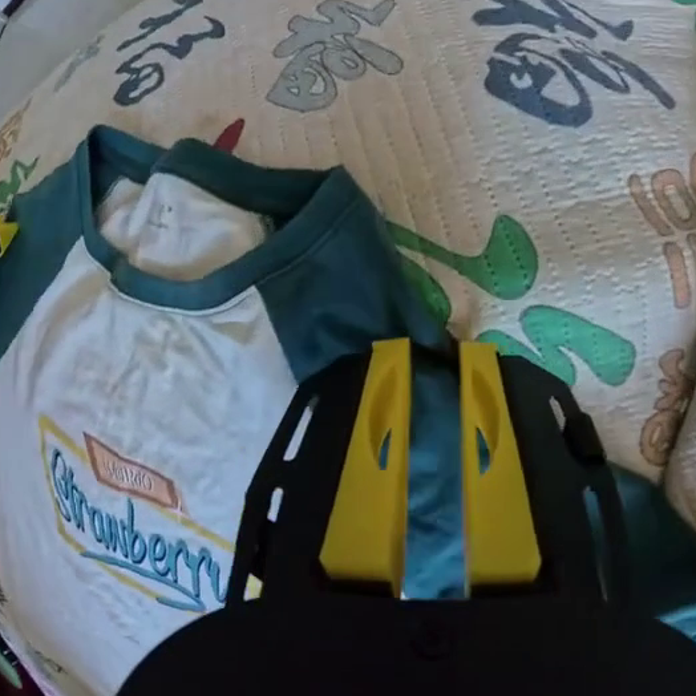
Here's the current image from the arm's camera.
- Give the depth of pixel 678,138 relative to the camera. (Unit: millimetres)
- Approx. 109 mm
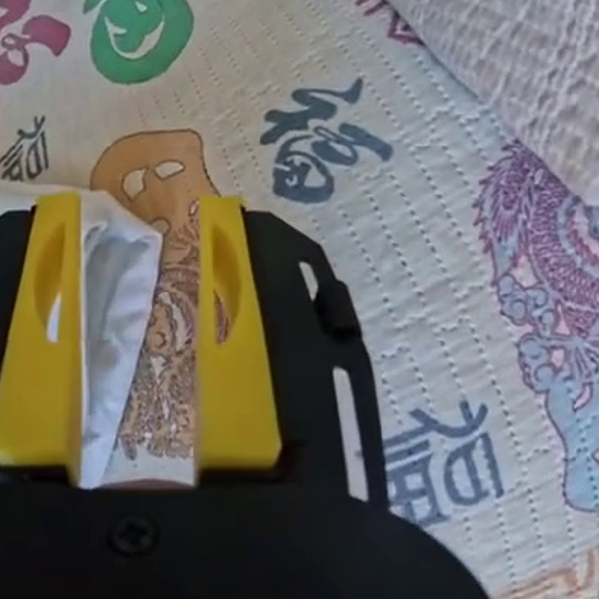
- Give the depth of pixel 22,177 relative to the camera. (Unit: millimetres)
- Approx. 233 mm
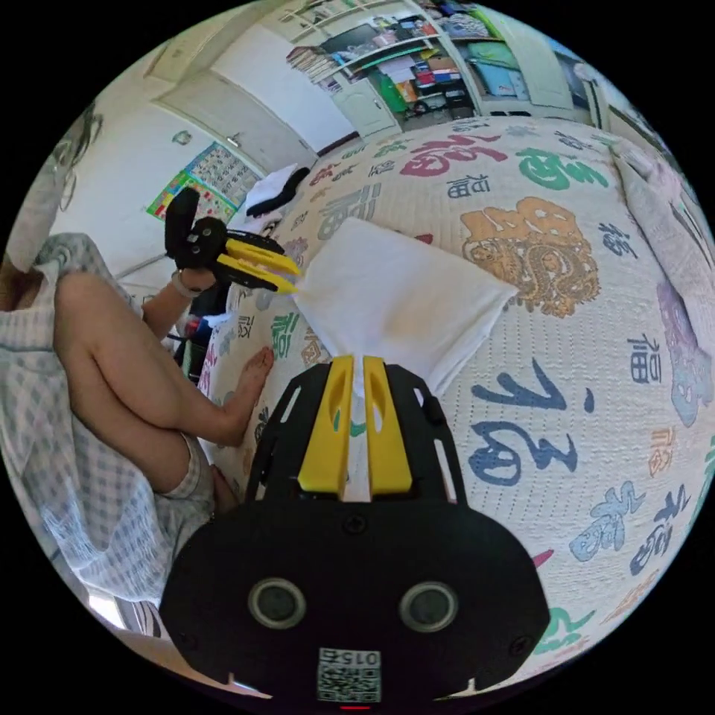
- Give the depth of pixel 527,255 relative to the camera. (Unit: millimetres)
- Approx. 147 mm
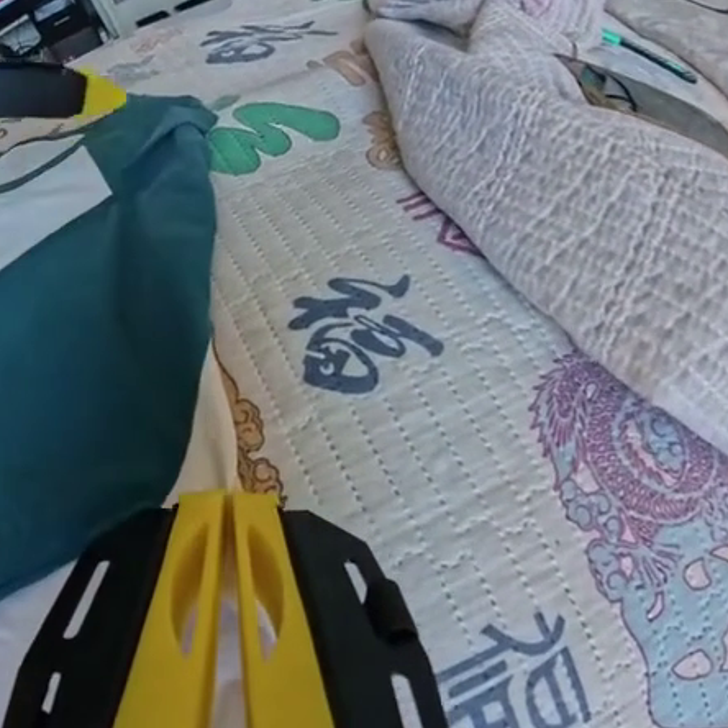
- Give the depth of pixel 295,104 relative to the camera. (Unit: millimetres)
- Approx. 254 mm
